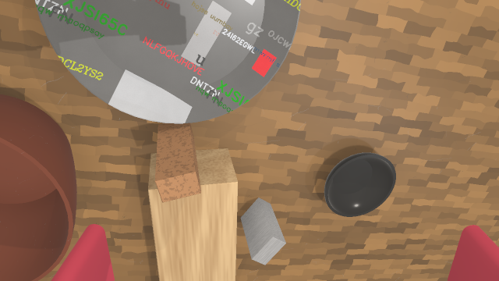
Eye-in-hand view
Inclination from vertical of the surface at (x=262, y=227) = 0 deg
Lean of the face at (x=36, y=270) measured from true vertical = 5 deg
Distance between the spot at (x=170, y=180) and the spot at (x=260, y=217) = 7 inches
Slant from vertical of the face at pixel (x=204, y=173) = 0 deg
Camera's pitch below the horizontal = 59 deg
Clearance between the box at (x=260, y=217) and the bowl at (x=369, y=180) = 3 inches
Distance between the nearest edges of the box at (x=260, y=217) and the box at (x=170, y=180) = 5 inches
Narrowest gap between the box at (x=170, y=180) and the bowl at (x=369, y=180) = 7 inches
